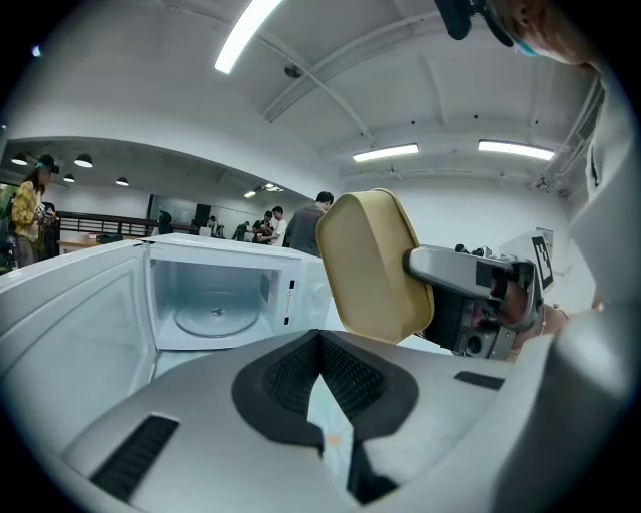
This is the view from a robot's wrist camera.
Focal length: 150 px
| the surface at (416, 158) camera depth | 256 cm |
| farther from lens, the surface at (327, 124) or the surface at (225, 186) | the surface at (225, 186) |
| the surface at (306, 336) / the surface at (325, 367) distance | 3 cm |
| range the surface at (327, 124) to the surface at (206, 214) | 421 cm |
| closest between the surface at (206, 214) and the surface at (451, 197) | the surface at (451, 197) |
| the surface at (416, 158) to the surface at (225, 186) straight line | 542 cm |
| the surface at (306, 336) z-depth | 10 cm |
